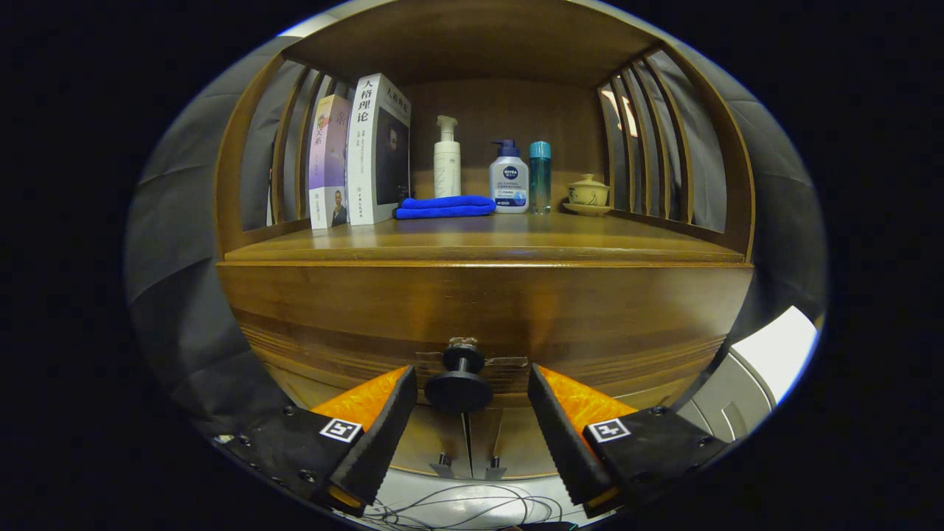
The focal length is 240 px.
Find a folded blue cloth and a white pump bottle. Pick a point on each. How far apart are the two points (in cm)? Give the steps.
Folded blue cloth: at (445, 208), depth ~ 30.4 cm
White pump bottle: at (447, 159), depth ~ 33.8 cm
Gap across the image ~ 10.8 cm
Depth gap = 33.8 - 30.4 = 3.4 cm
Distance = sqrt(gap across the image**2 + depth gap**2) = sqrt(10.8**2 + 3.4**2) = 11.3 cm
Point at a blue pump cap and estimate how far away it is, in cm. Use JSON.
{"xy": [507, 150], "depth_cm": 32.4}
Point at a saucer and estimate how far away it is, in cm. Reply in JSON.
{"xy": [587, 209], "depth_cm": 35.8}
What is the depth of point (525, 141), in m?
0.405
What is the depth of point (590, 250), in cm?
13.5
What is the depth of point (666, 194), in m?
0.242
